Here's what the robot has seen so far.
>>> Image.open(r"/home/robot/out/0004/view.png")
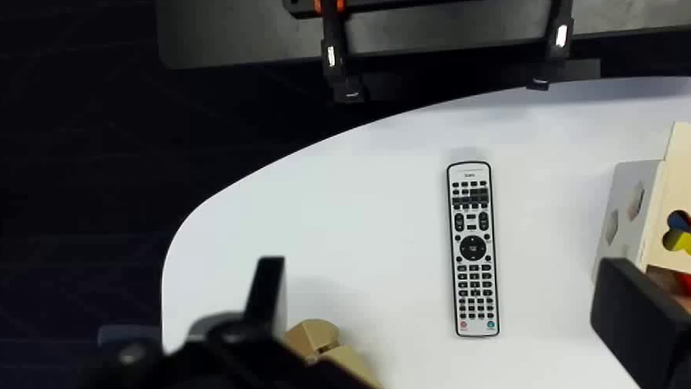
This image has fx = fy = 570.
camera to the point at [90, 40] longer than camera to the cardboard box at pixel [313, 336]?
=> yep
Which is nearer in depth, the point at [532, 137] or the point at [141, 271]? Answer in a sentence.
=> I'd say the point at [532, 137].
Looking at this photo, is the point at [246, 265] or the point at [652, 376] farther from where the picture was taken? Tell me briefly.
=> The point at [246, 265], I'd say.
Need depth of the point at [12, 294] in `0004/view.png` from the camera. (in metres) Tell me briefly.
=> 1.75 meters, roughly.
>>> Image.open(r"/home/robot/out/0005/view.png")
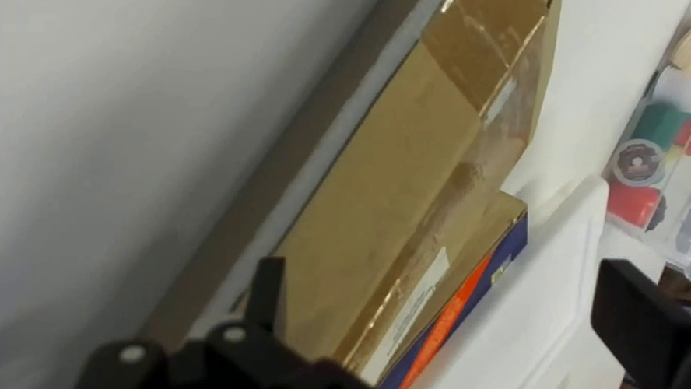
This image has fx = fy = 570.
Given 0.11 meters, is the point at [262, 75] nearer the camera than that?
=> nope
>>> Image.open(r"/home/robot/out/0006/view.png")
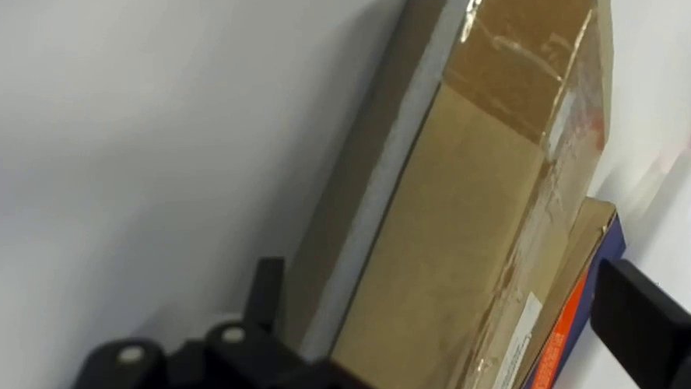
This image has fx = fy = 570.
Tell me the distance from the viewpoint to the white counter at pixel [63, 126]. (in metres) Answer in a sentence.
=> It's 0.15 meters away.
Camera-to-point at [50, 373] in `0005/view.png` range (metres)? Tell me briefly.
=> Looks like 0.21 meters.
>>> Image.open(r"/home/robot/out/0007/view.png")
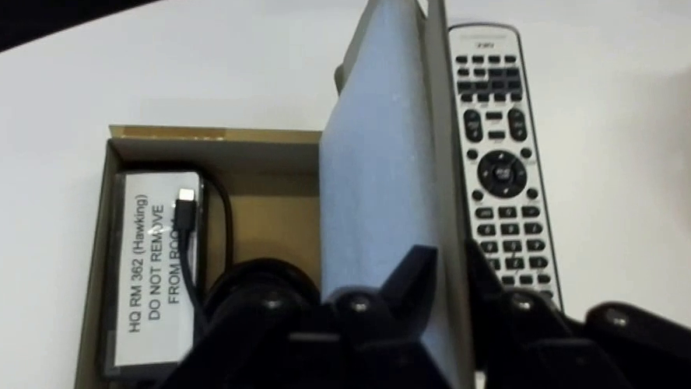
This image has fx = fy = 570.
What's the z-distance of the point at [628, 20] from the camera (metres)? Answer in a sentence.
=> It's about 0.41 meters away.
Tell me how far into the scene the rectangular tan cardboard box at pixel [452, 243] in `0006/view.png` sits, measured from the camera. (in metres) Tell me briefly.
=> 0.17 meters.
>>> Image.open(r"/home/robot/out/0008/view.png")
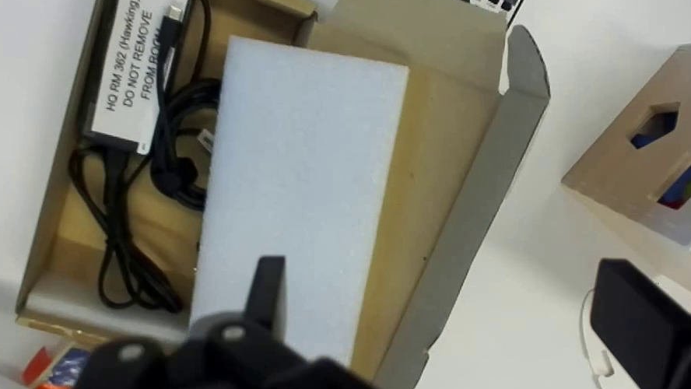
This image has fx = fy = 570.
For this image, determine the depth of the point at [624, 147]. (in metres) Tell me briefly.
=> Somewhere near 0.44 meters.
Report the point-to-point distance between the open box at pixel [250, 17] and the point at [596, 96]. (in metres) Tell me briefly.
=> ~0.27 meters
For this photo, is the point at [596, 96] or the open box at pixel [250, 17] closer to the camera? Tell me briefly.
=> Going with the open box at pixel [250, 17].
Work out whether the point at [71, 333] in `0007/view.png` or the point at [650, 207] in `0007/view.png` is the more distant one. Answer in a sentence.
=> The point at [650, 207] in `0007/view.png` is more distant.
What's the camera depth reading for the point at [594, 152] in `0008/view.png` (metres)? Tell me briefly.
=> About 0.46 meters from the camera.
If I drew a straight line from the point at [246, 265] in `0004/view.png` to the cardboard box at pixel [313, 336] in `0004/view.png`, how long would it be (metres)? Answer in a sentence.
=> They're about 0.14 meters apart.
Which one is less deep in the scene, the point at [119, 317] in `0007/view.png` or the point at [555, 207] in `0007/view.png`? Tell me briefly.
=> The point at [119, 317] in `0007/view.png`, it seems.
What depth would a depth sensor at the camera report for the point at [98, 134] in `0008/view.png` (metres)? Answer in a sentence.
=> It's about 0.37 meters away.
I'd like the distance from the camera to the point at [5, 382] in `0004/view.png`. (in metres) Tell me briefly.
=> Around 1.76 meters.
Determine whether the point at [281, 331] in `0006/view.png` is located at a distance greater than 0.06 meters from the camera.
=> yep
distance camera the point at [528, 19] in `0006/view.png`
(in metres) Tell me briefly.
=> Looks like 0.17 meters.
